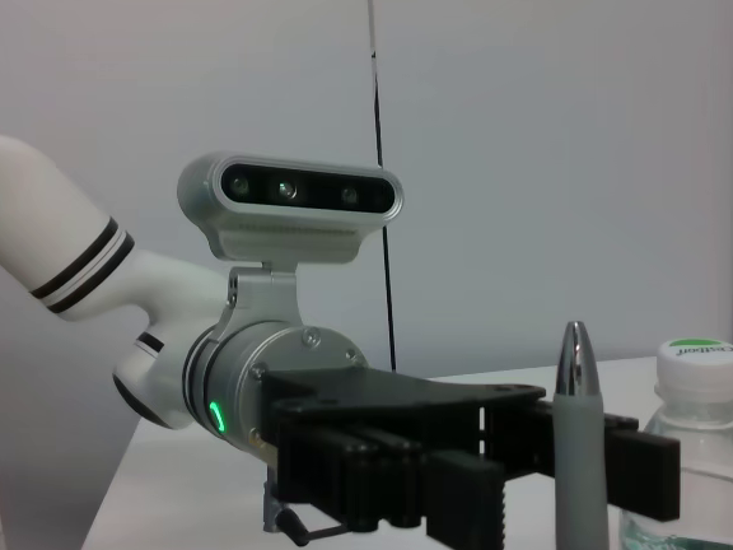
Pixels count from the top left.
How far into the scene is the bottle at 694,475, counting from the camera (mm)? 300 mm
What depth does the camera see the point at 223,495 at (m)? 0.572 m
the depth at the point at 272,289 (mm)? 319 mm
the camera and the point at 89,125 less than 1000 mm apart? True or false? true
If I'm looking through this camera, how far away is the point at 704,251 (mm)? 765 mm
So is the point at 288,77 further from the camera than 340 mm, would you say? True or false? true
